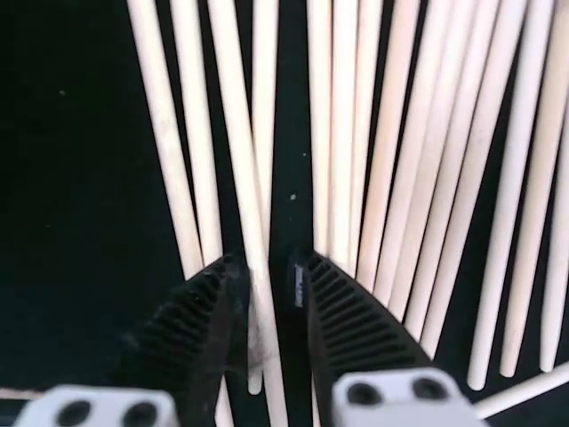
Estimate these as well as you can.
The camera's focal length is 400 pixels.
* **depth reading for the spot at pixel (x=177, y=374):** 0.084 meters.
* **distance from camera to the spot at pixel (x=66, y=206):** 0.118 meters.
* **the spot at pixel (x=372, y=68) depth:** 0.109 meters.
* **Distance (the spot at pixel (x=372, y=68), the spot at pixel (x=281, y=370)):** 0.107 meters.
* **distance between the spot at pixel (x=126, y=62) and the spot at pixel (x=66, y=206):** 0.045 meters.
* **lens-to-spot at pixel (x=514, y=242) distance:** 0.135 meters.
* **camera-nearest of the spot at pixel (x=281, y=370) and the spot at pixel (x=445, y=387):** The spot at pixel (x=445, y=387).
